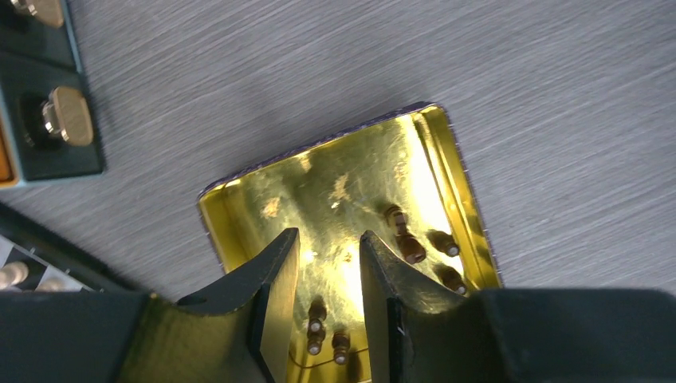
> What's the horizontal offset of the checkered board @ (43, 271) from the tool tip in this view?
left 0.230 m
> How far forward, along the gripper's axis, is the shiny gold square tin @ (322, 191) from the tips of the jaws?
0.094 m
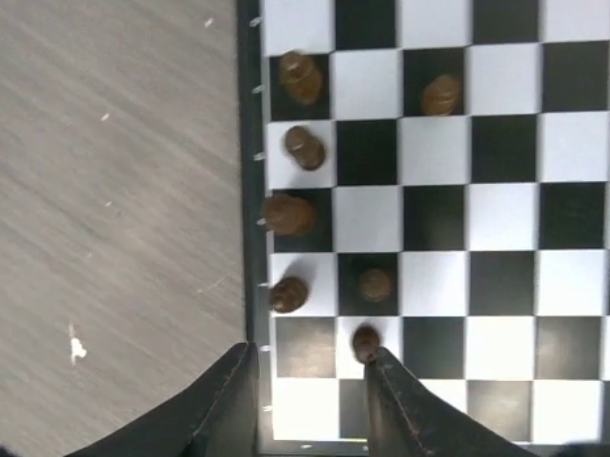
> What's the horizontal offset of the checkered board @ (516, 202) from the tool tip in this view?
right 0.096 m
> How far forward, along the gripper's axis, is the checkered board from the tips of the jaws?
0.119 m
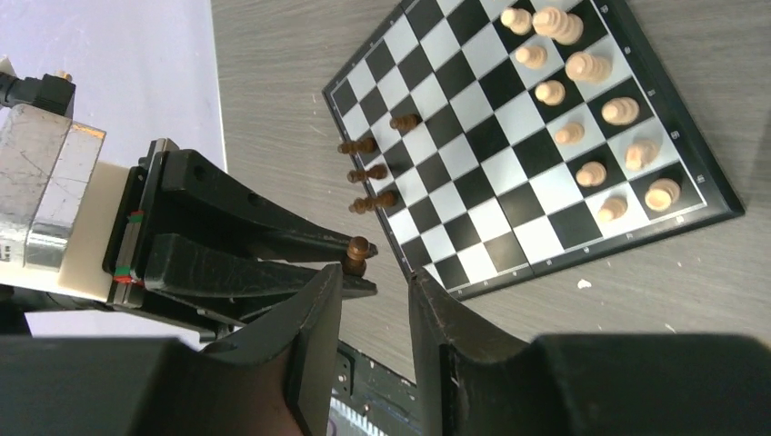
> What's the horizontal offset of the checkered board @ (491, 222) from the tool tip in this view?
right 0.102 m
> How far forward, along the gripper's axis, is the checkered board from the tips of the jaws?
0.142 m
